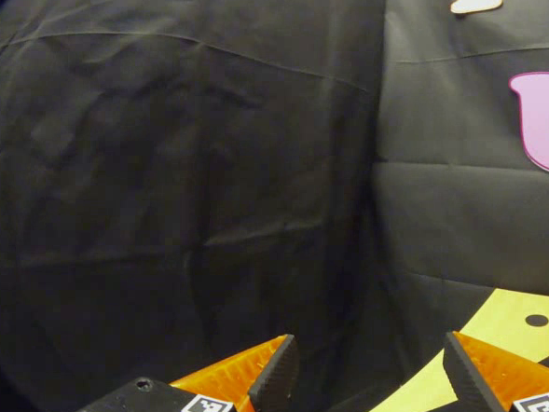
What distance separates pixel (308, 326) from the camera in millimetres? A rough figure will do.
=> 632 millimeters
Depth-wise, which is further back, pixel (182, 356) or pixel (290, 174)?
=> pixel (290, 174)
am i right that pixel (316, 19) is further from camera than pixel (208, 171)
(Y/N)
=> Y
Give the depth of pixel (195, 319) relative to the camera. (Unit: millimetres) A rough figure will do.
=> 469 millimeters
